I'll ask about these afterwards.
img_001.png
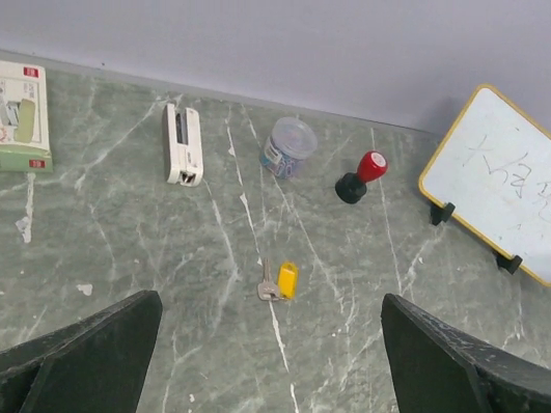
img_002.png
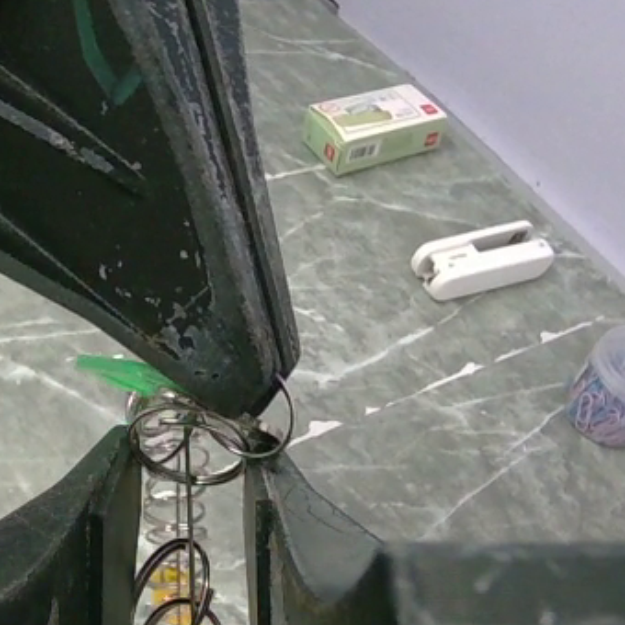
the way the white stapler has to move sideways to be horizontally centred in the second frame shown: left.
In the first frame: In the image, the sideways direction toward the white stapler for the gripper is left.
